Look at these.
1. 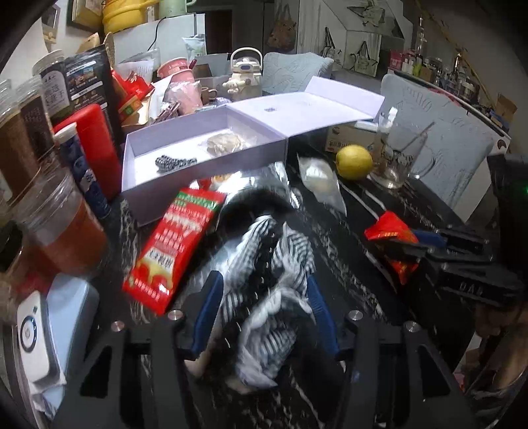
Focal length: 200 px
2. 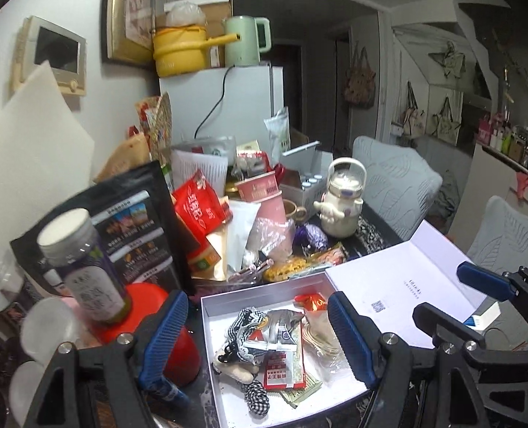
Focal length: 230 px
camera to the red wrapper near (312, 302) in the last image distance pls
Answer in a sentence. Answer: The red wrapper near (312, 302) in the last image sits 35.4 centimeters from the camera.
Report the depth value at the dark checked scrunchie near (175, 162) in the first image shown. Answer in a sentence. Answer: The distance from the camera to the dark checked scrunchie near (175, 162) in the first image shown comes out to 27.6 centimeters.
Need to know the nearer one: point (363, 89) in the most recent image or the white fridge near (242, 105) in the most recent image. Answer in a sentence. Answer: Between point (363, 89) in the most recent image and the white fridge near (242, 105) in the most recent image, the one more in the foreground is the white fridge near (242, 105) in the most recent image.
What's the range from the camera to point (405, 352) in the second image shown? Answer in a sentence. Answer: Point (405, 352) in the second image shown appears at a camera distance of 6.0 centimeters.
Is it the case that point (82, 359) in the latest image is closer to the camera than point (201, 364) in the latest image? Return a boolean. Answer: True
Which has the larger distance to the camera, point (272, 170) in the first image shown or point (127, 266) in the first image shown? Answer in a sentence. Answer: Between point (272, 170) in the first image shown and point (127, 266) in the first image shown, the more distant from the lens is point (272, 170) in the first image shown.
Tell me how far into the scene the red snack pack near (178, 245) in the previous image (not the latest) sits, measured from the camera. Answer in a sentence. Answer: The red snack pack near (178, 245) in the previous image (not the latest) sits 17.9 centimeters from the camera.
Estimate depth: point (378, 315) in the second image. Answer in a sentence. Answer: The camera is separated from point (378, 315) in the second image by 28.7 centimeters.
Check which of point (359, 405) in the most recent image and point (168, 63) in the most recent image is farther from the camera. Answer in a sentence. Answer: Of point (359, 405) in the most recent image and point (168, 63) in the most recent image, the one sitting further away is point (168, 63) in the most recent image.
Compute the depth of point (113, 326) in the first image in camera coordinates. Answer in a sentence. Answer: The distance from the camera to point (113, 326) in the first image comes out to 6.1 centimeters.
